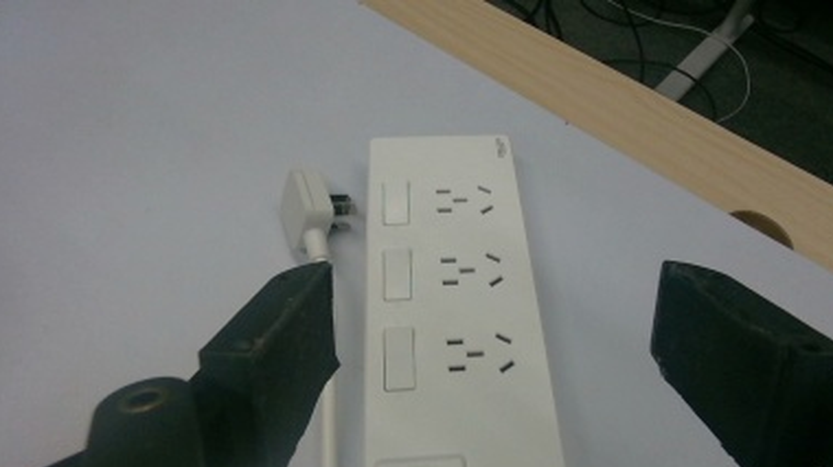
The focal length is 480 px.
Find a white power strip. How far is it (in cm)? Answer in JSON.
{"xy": [463, 441], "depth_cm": 20.3}
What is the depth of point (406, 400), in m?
0.211
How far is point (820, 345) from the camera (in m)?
0.067
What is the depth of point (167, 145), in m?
0.307
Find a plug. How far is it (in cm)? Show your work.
Location: (310, 211)
Opposite edges: (292, 249), (324, 185)
Span in pixels = sqrt((324 - 292)**2 + (249 - 185)**2) = 72 px
Real span ~ 4.0 cm
Depth = focal length * real span / span in pixels = 480 * 4.0 / 72 = 26.7 cm
